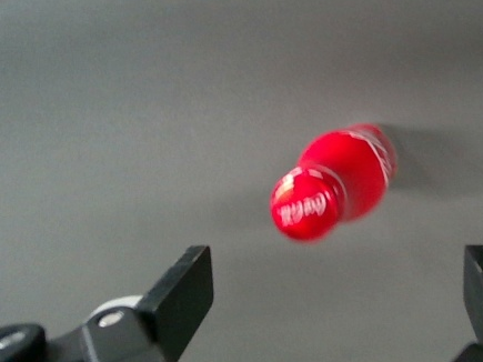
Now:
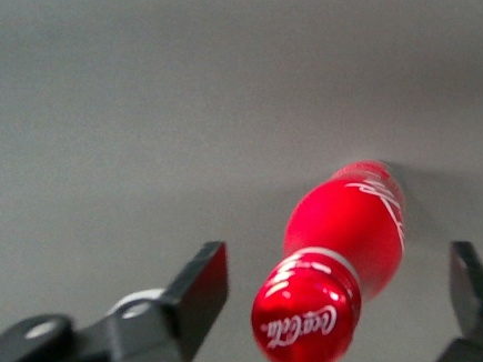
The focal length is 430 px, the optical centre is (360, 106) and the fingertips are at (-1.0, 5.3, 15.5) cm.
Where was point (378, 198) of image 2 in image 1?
[366, 142]
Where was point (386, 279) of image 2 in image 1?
[374, 202]
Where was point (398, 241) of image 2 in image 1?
[381, 174]
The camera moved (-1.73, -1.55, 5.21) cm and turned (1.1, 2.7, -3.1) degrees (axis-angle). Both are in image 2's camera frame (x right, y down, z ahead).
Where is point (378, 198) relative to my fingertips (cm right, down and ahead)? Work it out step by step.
In image 1: (366, 142)
Lens distortion: small
Without the rotation = (366, 142) rotated by (-1.1, -2.7, 3.1) degrees = (344, 150)
Shift in y = 150 - 198 = -48 px
Pixels from centre = 150 - 106 = 44 px
Depth = (focal length · move down - pixels from centre · move ahead) / shift = (430 · (-1.55) - 44 · 5.21) / (-48) = (-666.5 - 229.24) / (-48) = -895.74 / (-48) = 18.7 cm
Right of the camera = (x - centre x) · depth / focal length = (378 - 360) · 18.7 / 430 = 0.8 cm
Down from the camera = (y - centre y) · depth / focal length = (198 - 106) · 18.7 / 430 = 4.0 cm
Offset = (right, down, depth) - fingertips = (0.8, 4.0, 18.7) - (-1.0, 5.3, 15.5) = (1.8, -1.3, 3.2) cm
Between the fingers? no
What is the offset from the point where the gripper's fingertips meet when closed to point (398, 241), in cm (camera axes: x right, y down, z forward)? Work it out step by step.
In image 1: (381, 174)
Lens distortion: small
Without the rotation = (381, 174) rotated by (-1.1, -2.7, 3.1) degrees = (357, 183)
Shift in y = 183 - 241 = -58 px
Pixels from centre = 183 - 106 = 77 px
Depth = (focal length · move down - pixels from centre · move ahead) / shift = (430 · (-1.55) - 77 · 5.21) / (-58) = (-666.5 - 401.17) / (-58) = -1067.67 / (-58) = 18.4 cm
Right of the camera = (x - centre x) · depth / focal length = (398 - 360) · 18.4 / 430 = 1.6 cm
Down from the camera = (y - centre y) · depth / focal length = (241 - 106) · 18.4 / 430 = 5.8 cm
Offset = (right, down, depth) - fingertips = (1.6, 5.8, 18.4) - (-1.0, 5.3, 15.5) = (2.6, 0.5, 2.9) cm
Between the fingers? no
